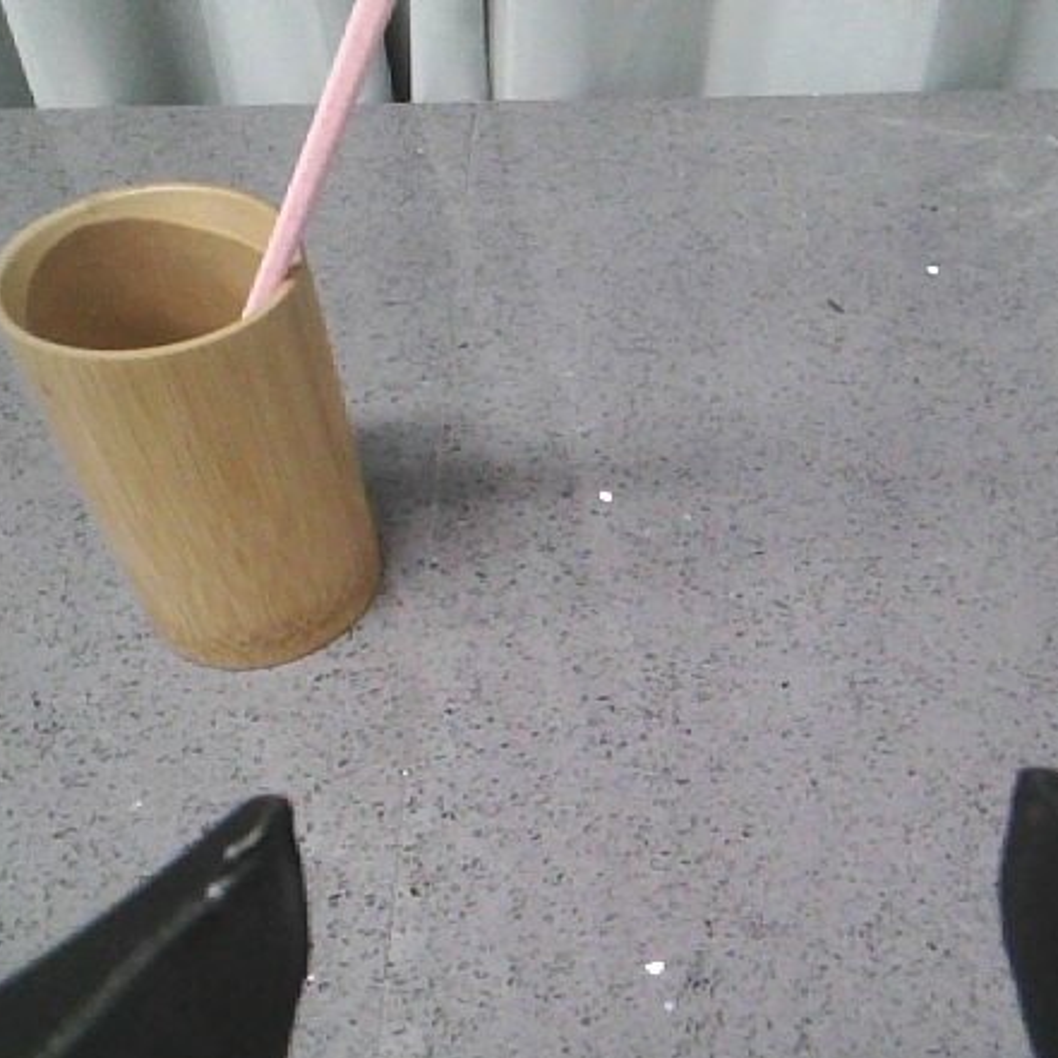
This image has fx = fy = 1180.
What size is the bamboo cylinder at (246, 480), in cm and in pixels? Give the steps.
Real size ≈ 14.8 cm
Endpoints: (101, 194), (328, 641)
Size in pixels = √((328 - 101)² + (641 - 194)²) = 501 px
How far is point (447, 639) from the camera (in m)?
0.392
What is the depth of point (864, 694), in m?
0.379
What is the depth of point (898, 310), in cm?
51.6
